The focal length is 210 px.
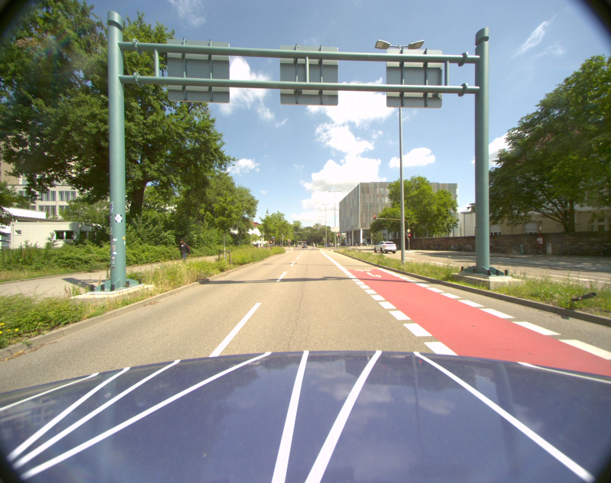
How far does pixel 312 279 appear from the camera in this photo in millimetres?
9656

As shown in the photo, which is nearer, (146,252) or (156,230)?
(146,252)

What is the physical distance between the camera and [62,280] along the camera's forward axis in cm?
912

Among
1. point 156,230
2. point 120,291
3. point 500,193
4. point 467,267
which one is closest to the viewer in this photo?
point 120,291

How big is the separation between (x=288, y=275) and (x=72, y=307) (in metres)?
7.59

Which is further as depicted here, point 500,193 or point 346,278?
point 500,193

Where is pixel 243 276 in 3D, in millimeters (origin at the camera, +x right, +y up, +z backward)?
(-3232, -1677, -10998)

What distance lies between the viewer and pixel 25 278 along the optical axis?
27.8 ft

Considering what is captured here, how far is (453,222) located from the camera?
4476 centimetres

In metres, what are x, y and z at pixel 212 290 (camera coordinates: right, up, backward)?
(-3.47, -1.72, -7.87)

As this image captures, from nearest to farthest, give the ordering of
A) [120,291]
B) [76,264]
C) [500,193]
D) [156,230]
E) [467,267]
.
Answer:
[120,291], [467,267], [76,264], [156,230], [500,193]

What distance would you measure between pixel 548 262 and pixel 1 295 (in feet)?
101

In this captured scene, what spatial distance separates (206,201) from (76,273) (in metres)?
20.3

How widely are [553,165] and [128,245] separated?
33.0m

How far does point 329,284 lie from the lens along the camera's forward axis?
849cm

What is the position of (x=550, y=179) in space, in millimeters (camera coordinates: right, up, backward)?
(21541, 5663, -18972)

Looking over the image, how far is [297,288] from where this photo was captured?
7.95 metres

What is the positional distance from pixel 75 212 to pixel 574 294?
6265 cm

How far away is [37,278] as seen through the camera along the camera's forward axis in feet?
29.3

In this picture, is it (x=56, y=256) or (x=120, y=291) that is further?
(x=56, y=256)

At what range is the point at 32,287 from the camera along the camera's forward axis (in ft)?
25.3

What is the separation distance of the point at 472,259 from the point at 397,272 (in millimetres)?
16950

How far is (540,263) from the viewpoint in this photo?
1707 cm
